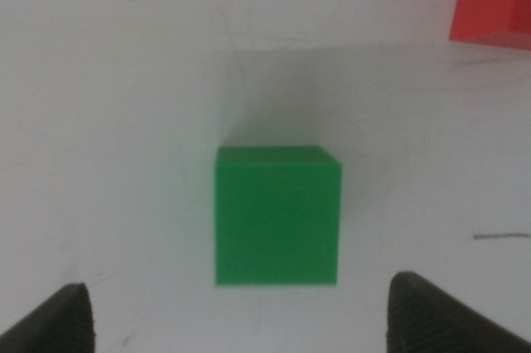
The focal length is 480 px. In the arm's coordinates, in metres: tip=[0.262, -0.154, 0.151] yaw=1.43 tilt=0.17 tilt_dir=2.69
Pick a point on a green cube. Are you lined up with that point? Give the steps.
Green cube: pixel (276, 216)
Spot straight below the gripper: (230, 237)
Offset right in the image ≈ 0.017 m
Offset up in the image ≈ 0.007 m
Image right, in the arm's axes = (cos(yaw), sin(yaw)) = (cos(1.43), sin(1.43)) = (0.140, 0.990)
Image up, in the arm's axes = (-sin(yaw), cos(yaw)) = (-0.990, 0.140)
Move = offset right · image right + offset up · image up = 0.017 · (0.140, 0.990) + 0.007 · (-0.990, 0.140) = (-0.005, 0.018) m
New position = tip + move = (0.262, -0.154) + (-0.005, 0.018) = (0.257, -0.136) m
Distance to move = √((-0.005)² + 0.018²) = 0.019 m
Lined up (within 0.02 m)? 0.019 < 0.02, so yes
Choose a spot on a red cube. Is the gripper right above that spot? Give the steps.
Red cube: pixel (518, 20)
Spot straight below the gripper: (230, 237)
Offset right in the image ≈ 0.107 m
Offset up in the image ≈ 0.076 m
Image right, in the arm's axes = (cos(yaw), sin(yaw)) = (cos(1.43), sin(1.43)) = (0.140, 0.990)
Image up, in the arm's axes = (-sin(yaw), cos(yaw)) = (-0.990, 0.140)
Move = offset right · image right + offset up · image up = 0.107 · (0.140, 0.990) + 0.076 · (-0.990, 0.140) = (-0.060, 0.117) m
New position = tip + move = (0.262, -0.154) + (-0.060, 0.117) = (0.202, -0.037) m
Distance to move = √((-0.060)² + 0.117²) = 0.131 m
Lined up (within 0.02 m)? 0.131 ≥ 0.02, so no
